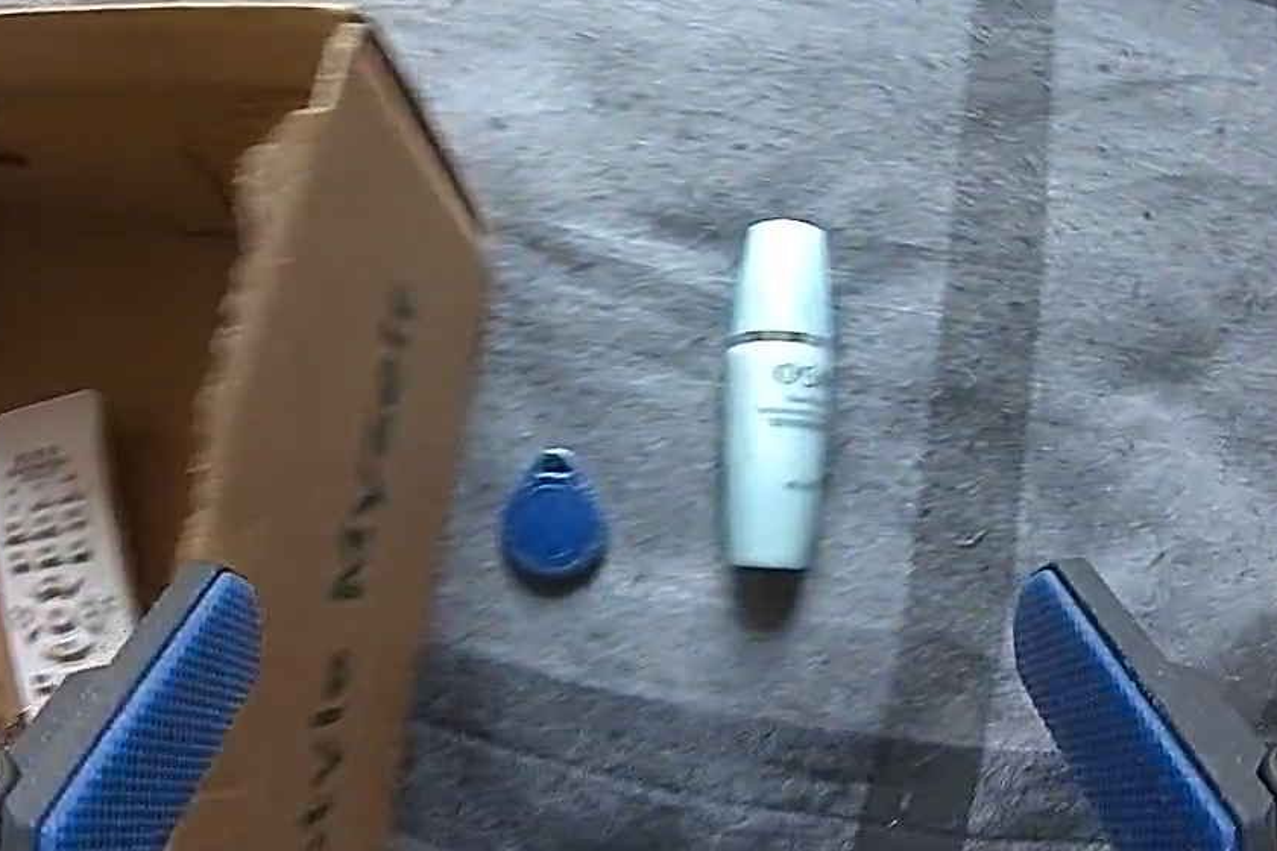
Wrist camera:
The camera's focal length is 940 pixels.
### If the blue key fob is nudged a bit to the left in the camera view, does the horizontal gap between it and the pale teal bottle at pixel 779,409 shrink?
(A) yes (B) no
B

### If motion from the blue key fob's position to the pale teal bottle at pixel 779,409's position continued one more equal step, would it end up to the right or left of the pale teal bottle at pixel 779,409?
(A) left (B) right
B

